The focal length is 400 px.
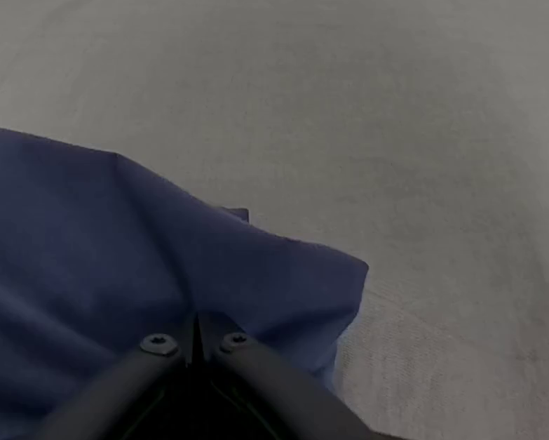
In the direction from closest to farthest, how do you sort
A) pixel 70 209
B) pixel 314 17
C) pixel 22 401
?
pixel 22 401 → pixel 70 209 → pixel 314 17

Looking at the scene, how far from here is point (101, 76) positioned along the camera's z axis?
0.754 ft

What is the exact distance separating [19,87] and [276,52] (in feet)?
0.595

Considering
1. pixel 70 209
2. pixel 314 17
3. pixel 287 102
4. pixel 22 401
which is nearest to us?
pixel 22 401

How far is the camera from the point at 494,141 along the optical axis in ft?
0.705

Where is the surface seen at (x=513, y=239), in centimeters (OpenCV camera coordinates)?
(11.3, 1.4, 17.1)

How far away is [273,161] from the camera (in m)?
0.192

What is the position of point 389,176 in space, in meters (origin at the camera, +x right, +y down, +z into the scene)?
(0.057, -0.020, 0.191)

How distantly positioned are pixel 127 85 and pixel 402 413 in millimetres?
224

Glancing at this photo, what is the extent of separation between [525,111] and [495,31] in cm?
13.7

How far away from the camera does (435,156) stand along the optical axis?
20.3 cm

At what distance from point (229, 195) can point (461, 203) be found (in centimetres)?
11.1

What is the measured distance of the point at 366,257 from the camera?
162 millimetres

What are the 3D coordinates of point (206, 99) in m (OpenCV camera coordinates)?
(-0.039, -0.069, 0.220)

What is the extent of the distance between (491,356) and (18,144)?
0.618ft

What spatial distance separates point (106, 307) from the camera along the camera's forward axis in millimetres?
113

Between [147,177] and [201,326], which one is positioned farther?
[147,177]

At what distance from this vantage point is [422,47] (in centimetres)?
28.3

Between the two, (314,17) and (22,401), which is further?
(314,17)

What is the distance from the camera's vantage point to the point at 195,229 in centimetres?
11.9

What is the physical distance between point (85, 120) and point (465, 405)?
224 mm

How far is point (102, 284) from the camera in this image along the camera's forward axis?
11.3 cm

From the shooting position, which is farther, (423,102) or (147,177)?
(423,102)
